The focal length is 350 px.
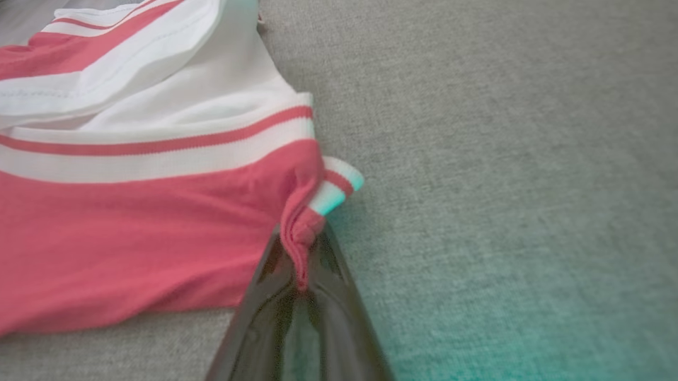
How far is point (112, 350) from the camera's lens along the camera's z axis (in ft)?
0.283

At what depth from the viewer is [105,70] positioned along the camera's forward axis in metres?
0.133

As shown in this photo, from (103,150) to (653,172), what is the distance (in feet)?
0.535

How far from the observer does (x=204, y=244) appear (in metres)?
0.097

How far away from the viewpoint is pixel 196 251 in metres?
0.096

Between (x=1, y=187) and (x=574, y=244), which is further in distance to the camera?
(x=1, y=187)

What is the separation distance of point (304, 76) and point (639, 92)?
11.5 centimetres

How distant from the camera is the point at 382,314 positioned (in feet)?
0.280

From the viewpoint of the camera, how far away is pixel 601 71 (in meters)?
0.128

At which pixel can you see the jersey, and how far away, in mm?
(56,237), 100 mm

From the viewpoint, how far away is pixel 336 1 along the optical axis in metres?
0.194

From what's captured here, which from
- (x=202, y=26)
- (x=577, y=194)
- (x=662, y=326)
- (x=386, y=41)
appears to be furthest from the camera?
(x=386, y=41)

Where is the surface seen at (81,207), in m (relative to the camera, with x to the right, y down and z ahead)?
(-0.084, 0.005, 0.104)

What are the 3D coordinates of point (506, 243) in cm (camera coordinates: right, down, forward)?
(4.2, 1.4, 9.3)

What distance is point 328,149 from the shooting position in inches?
4.75

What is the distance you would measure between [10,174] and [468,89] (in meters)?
0.168

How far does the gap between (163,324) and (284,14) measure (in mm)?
171

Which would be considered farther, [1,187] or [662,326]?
[1,187]
